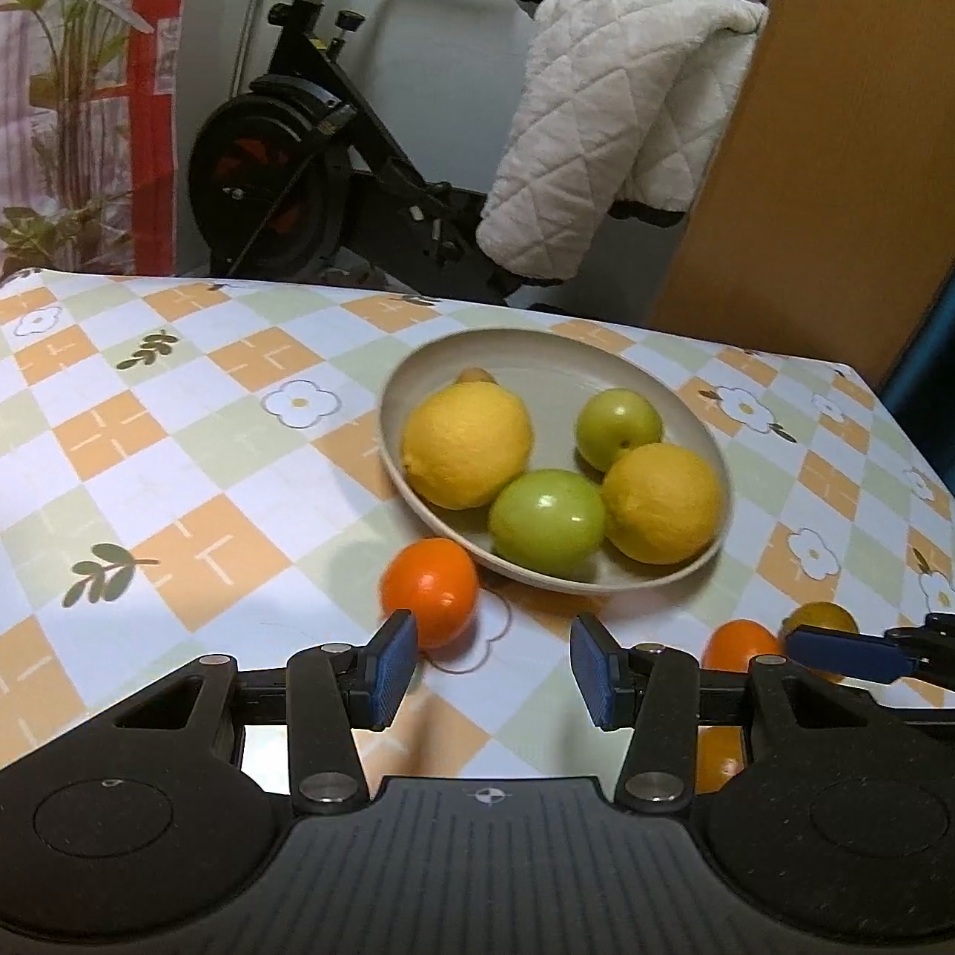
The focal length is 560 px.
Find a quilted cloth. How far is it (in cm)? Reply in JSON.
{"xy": [634, 79], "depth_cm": 54.0}
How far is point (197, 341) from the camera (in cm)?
31.8
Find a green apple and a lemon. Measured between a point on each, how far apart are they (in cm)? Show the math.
Green apple: pixel (547, 517), depth ≈ 22.3 cm
Lemon: pixel (662, 494), depth ≈ 23.3 cm
Difference across the image ≈ 5.2 cm
Depth difference = 23.3 − 22.3 = 1.0 cm
Distance = √(difference across the image² + depth difference²) = √(5.2² + 1.0²) = 5.3 cm
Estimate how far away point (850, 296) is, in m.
0.520
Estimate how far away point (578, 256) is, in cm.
75.7
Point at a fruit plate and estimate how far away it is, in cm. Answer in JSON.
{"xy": [551, 371], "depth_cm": 35.4}
